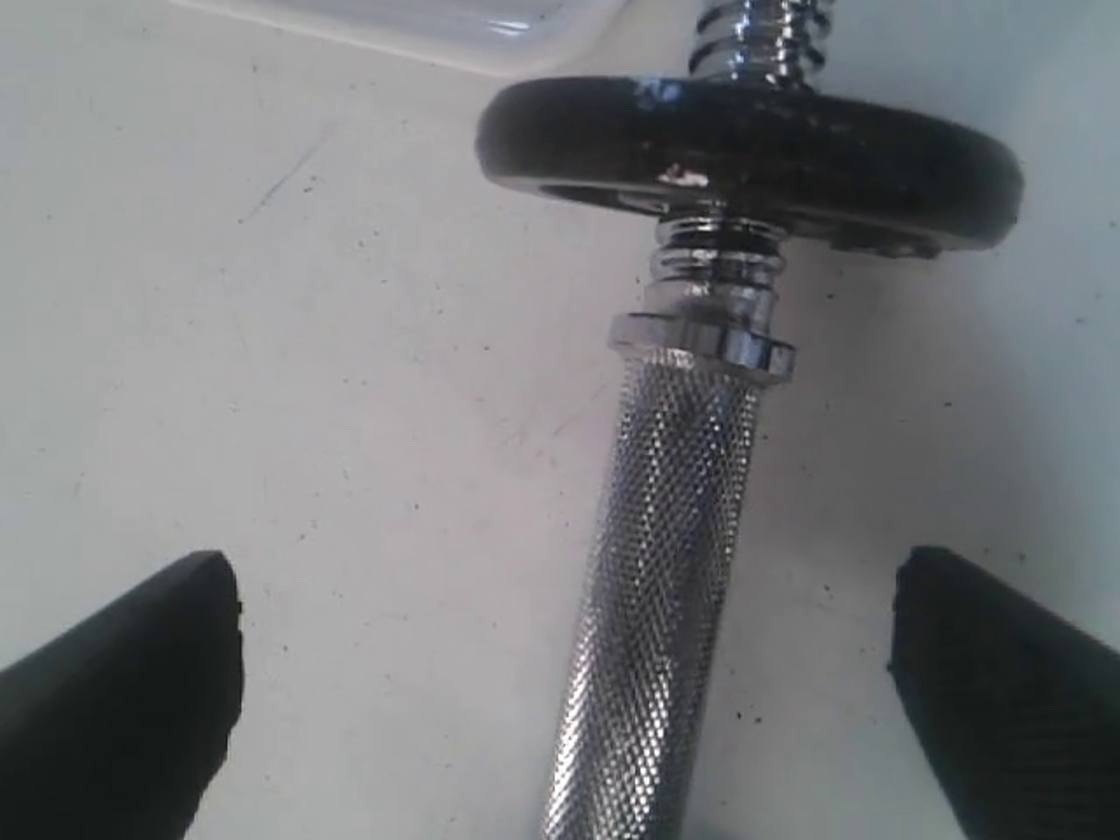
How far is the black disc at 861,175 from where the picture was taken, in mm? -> 111 mm
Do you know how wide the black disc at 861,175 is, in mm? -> 16 mm
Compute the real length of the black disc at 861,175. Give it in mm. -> 79 mm
